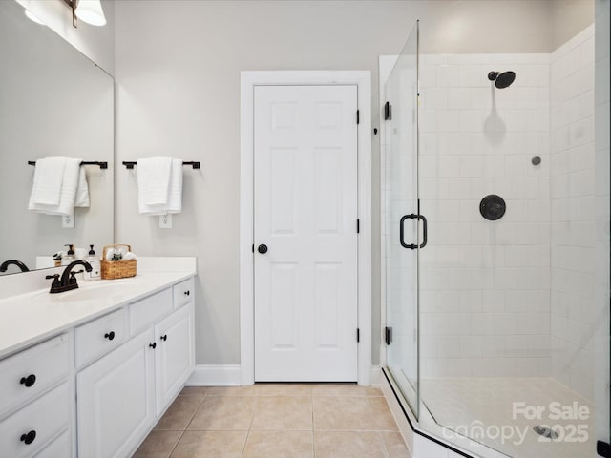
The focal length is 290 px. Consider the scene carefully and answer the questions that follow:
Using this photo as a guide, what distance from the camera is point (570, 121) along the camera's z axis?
133 cm

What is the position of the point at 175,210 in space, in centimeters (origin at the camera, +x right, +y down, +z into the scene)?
(-88, -13, 198)

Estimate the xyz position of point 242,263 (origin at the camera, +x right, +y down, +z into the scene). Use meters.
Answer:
(-0.45, 0.25, 2.07)

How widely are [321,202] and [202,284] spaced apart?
40.4 inches

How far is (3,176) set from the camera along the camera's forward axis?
1.34 m

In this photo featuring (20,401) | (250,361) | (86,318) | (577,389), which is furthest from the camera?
(250,361)

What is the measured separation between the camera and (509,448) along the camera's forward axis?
4.10ft

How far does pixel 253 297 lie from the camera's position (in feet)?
6.83

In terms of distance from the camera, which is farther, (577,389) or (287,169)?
(287,169)

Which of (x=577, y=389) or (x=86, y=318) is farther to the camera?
(x=577, y=389)

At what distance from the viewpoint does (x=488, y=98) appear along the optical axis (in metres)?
1.61

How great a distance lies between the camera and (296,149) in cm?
206

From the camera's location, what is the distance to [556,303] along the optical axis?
4.61 feet

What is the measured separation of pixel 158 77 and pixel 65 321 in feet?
5.87

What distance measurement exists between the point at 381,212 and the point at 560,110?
106 cm

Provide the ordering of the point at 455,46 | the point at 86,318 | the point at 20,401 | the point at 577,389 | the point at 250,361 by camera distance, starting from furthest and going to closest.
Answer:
the point at 250,361 → the point at 455,46 → the point at 577,389 → the point at 86,318 → the point at 20,401

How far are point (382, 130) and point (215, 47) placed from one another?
132 cm

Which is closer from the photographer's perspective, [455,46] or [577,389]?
[577,389]

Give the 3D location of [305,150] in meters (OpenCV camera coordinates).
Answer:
(0.00, -0.55, 2.06)

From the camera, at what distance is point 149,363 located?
1462mm

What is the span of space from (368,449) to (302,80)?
224 centimetres

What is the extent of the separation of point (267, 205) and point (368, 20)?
1477mm

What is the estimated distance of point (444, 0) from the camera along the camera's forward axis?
2.00 m
